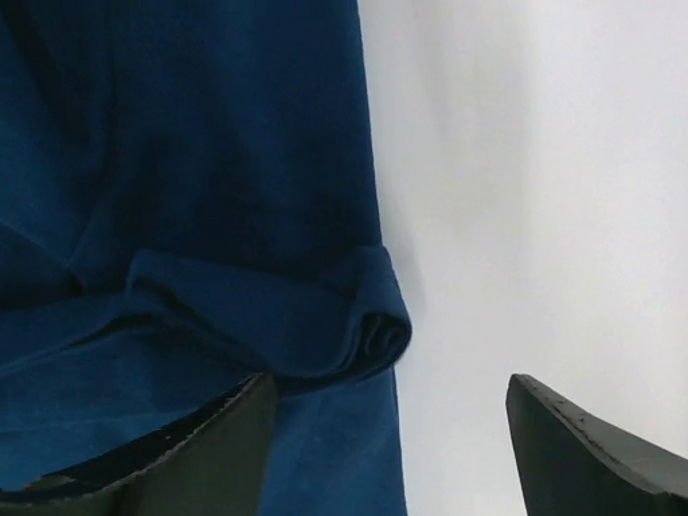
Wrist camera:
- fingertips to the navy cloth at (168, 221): 3.2 inches
